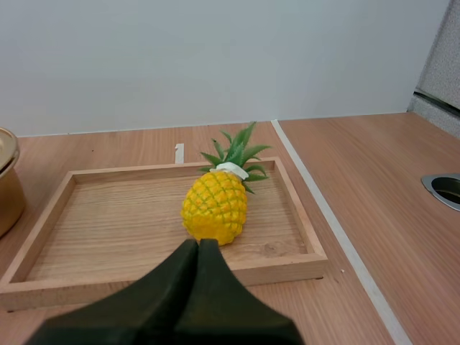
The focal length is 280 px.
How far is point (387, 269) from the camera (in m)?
0.25
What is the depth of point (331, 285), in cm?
23.3
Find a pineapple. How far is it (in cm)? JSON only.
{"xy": [214, 206], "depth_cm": 22.9}
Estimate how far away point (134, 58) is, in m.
0.41
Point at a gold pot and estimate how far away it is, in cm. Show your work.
Position in the image: (11, 194)
Edge pixels: (12, 134), (12, 225)
Apparent size = 225 − 134 = 91 px
Physical size ≈ 9.7 cm
Depth = focal length × physical size / apparent size = 280 × 9.7 / 91 = 29.8 cm
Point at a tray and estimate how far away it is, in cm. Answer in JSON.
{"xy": [109, 224], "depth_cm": 28.2}
